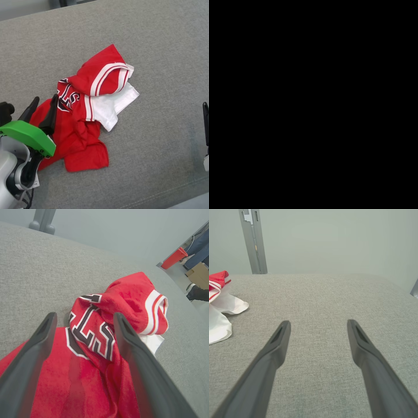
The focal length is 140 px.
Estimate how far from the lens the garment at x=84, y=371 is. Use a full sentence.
The garment at x=84, y=371 is at a depth of 13.6 centimetres.
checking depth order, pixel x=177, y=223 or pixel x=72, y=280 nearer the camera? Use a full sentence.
Pixel x=177, y=223 and pixel x=72, y=280 differ in depth, and the closer of them is pixel x=72, y=280.
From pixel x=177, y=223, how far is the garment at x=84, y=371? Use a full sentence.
Going straight from pixel x=177, y=223 to the garment at x=84, y=371 covers 106.5 centimetres.
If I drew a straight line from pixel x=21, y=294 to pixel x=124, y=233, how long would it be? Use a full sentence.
The segment joining pixel x=21, y=294 and pixel x=124, y=233 has a length of 75.7 centimetres.
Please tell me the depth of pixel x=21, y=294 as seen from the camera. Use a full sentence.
From the viewpoint of this photo, pixel x=21, y=294 is 15.2 centimetres away.
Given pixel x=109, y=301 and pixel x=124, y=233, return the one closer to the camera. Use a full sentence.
Of pixel x=109, y=301 and pixel x=124, y=233, the one in front from the camera's view is pixel x=109, y=301.
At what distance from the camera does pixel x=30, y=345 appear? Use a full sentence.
The camera sees pixel x=30, y=345 at a depth of 7.0 centimetres.
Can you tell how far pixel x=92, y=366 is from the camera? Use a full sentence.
Pixel x=92, y=366 lies at roughly 14.3 centimetres from the camera.
